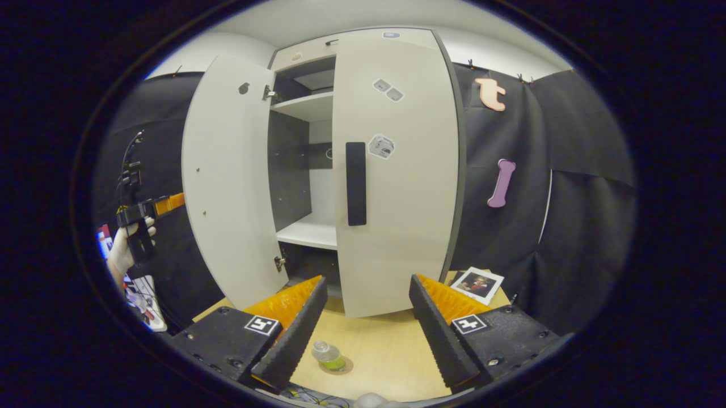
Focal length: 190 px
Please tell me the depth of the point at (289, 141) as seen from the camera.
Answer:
53.7 centimeters.
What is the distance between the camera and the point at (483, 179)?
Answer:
76.3 centimeters.
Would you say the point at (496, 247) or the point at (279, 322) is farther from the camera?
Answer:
The point at (496, 247).
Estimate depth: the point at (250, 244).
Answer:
40.8 centimeters.
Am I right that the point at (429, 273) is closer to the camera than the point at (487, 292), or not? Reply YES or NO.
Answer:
YES.
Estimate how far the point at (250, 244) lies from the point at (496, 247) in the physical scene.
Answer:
117.2 centimeters.
